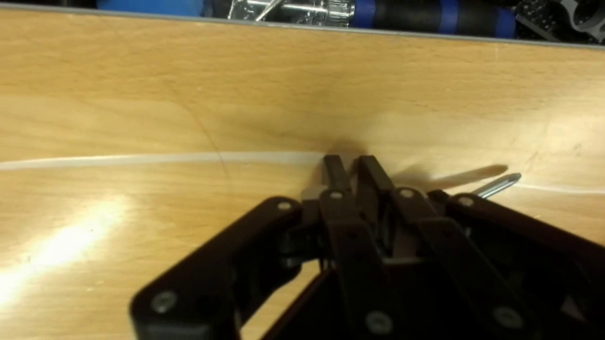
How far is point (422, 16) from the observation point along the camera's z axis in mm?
258

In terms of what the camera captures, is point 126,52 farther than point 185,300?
Yes

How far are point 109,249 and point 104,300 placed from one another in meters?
0.038

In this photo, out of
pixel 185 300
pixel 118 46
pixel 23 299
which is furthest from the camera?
pixel 23 299

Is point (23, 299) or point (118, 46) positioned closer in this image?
point (118, 46)

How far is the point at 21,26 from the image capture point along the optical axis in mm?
165

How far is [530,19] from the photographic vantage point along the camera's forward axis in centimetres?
27.1

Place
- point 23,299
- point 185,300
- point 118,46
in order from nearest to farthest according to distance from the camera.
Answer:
1. point 185,300
2. point 118,46
3. point 23,299

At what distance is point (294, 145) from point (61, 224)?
5.57 inches

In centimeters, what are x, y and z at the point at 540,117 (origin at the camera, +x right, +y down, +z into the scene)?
(13.3, -3.0, 19.5)

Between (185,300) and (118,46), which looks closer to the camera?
(185,300)

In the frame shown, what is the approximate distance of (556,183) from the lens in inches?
8.24

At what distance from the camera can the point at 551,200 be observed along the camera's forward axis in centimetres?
21.3

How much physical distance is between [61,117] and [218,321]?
0.162m

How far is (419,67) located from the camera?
0.598ft

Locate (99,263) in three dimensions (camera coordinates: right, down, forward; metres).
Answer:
(-0.123, 0.056, 0.209)

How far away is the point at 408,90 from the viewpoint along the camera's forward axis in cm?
18.6

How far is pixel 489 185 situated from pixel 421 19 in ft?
0.446

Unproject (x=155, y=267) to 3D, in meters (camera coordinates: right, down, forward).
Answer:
(-0.091, 0.059, 0.212)

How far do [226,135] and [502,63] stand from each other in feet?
0.498

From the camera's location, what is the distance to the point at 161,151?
18.9 cm

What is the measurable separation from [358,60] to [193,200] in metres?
0.120

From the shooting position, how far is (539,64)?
185mm
